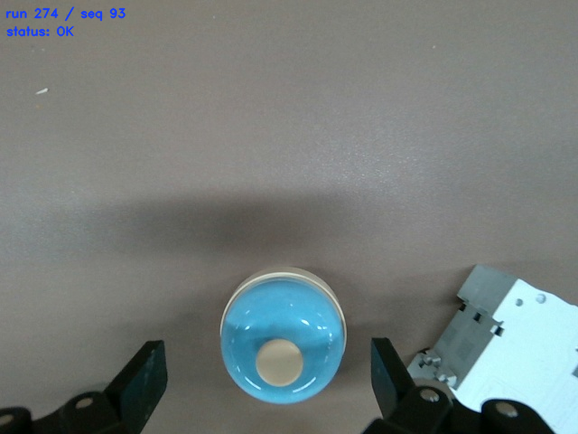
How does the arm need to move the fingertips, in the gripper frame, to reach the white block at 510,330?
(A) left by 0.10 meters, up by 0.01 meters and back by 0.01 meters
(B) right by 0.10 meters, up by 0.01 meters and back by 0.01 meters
(B)

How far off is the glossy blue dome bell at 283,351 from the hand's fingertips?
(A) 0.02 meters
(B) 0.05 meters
(A)

